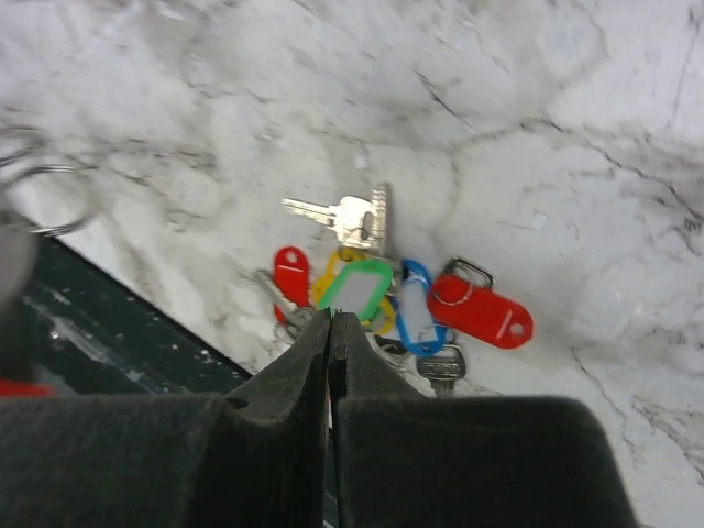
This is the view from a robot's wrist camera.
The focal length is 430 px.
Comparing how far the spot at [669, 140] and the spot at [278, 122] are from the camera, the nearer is the spot at [669, 140].
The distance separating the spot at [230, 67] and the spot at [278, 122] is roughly 4 centimeters.
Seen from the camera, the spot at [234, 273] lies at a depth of 25 centimeters.
